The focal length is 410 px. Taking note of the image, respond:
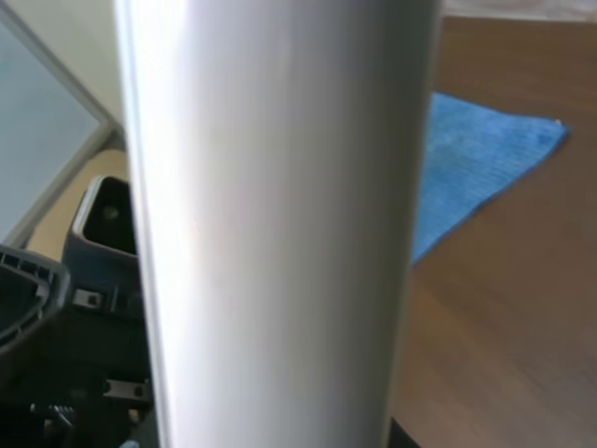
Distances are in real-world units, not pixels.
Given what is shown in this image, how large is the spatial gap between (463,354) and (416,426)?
0.078 m

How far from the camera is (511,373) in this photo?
1.153 feet

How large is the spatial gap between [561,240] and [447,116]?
0.267 m

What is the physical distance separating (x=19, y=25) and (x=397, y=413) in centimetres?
137.7

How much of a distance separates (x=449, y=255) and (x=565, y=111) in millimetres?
228

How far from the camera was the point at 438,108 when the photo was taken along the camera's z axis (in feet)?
2.067

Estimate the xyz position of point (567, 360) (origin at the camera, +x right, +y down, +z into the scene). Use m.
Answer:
(0.213, 0.108, 0.339)

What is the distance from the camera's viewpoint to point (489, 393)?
1.149 feet

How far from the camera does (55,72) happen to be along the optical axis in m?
1.188

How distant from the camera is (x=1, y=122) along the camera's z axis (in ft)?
3.742

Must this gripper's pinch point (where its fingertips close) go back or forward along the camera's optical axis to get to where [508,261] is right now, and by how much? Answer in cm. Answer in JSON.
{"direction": "forward", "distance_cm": 31.9}

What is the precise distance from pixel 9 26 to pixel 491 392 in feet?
4.675

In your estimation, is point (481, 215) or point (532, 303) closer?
point (532, 303)

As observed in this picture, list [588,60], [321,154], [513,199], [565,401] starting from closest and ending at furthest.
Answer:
[321,154] → [565,401] → [513,199] → [588,60]

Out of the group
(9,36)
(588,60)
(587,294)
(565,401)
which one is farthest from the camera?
(9,36)

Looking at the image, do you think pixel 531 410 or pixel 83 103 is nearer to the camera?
pixel 531 410

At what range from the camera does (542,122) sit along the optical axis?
1.617 feet

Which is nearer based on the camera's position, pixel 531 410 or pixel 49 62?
pixel 531 410

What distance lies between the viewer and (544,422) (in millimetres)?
320

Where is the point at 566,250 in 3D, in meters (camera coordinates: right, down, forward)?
(0.247, 0.025, 0.396)

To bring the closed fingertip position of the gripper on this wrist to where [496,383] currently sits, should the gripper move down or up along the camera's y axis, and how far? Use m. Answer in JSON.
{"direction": "down", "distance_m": 0.103}

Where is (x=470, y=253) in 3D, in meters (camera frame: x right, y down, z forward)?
(0.181, 0.031, 0.446)

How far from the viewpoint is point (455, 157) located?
21.47 inches

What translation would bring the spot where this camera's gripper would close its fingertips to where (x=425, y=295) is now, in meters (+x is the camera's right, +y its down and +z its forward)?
(0.141, 0.044, 0.340)

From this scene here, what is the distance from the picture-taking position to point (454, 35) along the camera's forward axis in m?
0.744

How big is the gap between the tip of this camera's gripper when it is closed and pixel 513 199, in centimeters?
43.8

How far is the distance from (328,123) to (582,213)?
452 mm
